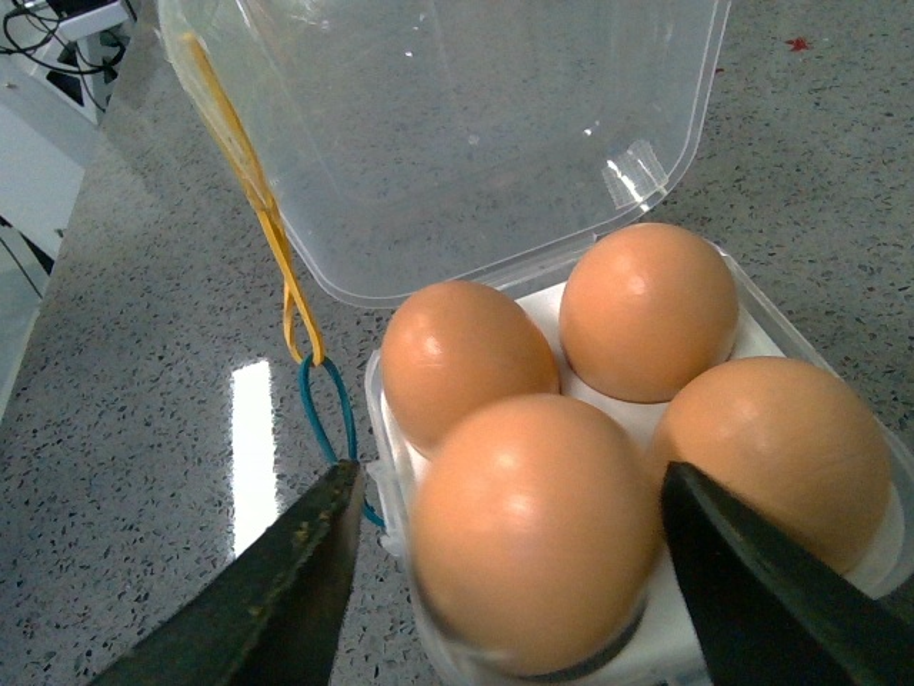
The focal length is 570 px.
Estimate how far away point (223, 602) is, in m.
0.07
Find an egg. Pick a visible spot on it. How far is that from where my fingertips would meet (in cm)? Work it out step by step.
Where the fingertips would meet: pixel (503, 477), depth ≈ 10.0 cm
Egg: pixel (649, 313), depth ≈ 12.0 cm
Forward = object depth − fingertip depth = 12.0 − 10.0 = 2.0 cm
Right of the fingertips ≈ 3.2 cm
Down from the fingertips ≈ -3.0 cm
Total distance = √(forward² + right² + down²) = √(2.0² + 3.2² + (-3.0)²) = 4.8 cm
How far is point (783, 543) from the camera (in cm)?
7.6
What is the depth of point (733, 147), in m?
0.23
